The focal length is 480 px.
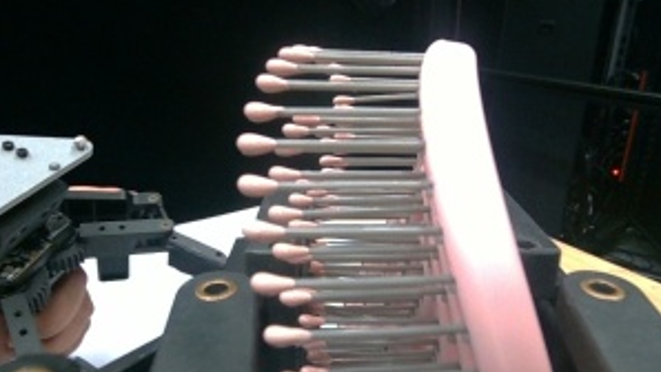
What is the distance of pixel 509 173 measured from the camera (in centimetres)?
153.4

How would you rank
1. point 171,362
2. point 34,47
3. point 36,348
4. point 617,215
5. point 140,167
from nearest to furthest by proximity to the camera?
point 171,362 → point 36,348 → point 34,47 → point 140,167 → point 617,215

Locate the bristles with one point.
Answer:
(347,235)

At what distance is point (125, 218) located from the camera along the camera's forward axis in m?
0.274

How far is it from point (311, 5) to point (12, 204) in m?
1.181

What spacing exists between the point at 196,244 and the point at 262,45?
104.7cm

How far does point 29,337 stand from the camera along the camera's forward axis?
0.221 m

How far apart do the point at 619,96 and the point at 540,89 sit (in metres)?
0.189

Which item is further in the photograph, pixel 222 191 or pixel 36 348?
pixel 222 191

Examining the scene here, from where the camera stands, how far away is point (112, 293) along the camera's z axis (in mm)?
440

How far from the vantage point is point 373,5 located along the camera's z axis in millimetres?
1382

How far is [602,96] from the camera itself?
106.6cm

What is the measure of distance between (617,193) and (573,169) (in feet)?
1.648

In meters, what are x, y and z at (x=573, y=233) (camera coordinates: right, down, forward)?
(0.870, 0.171, 1.708)

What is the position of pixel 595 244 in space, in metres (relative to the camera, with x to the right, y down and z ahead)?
(0.960, 0.213, 1.726)

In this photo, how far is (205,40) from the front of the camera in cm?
115.1

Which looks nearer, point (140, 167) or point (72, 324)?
point (72, 324)

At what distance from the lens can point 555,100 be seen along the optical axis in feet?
4.676
